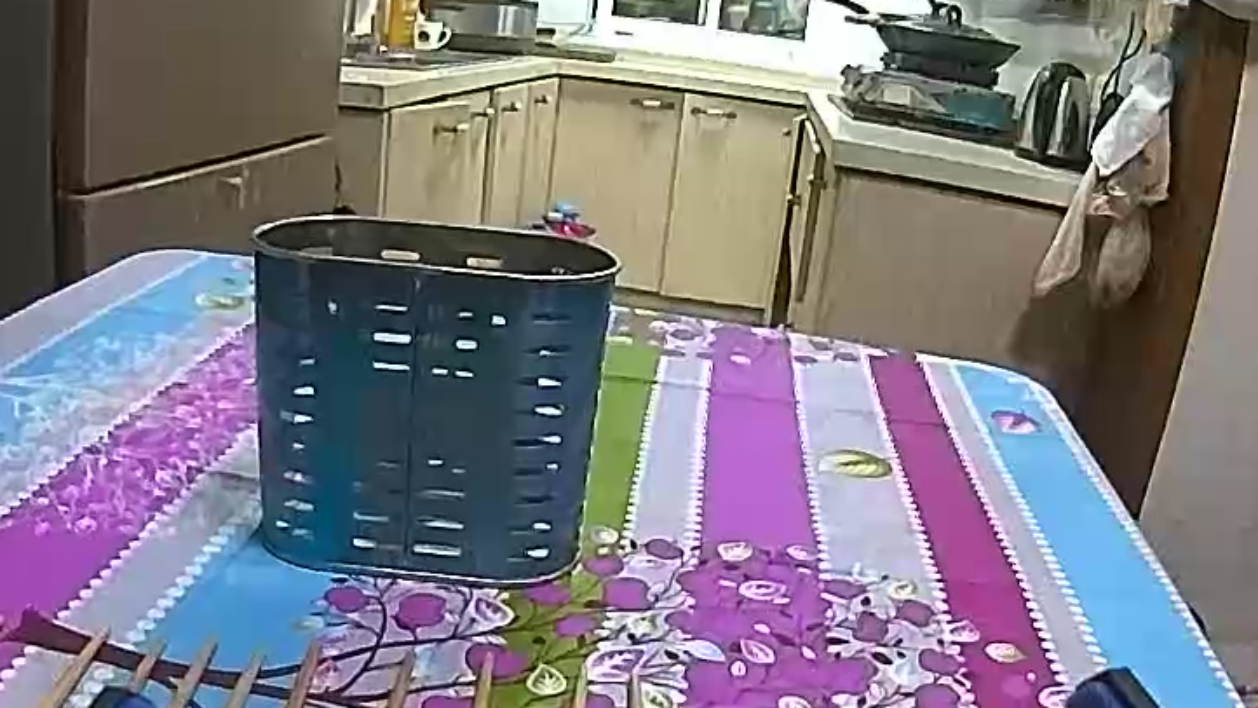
Check this for me: is the blue perforated metal utensil holder near (422, 361) wider than 320 mm? Reply YES or NO.
Answer: NO.
what sideways direction should the blue perforated metal utensil holder near (422, 361) move in to be centred in the image horizontally?
Answer: Right.
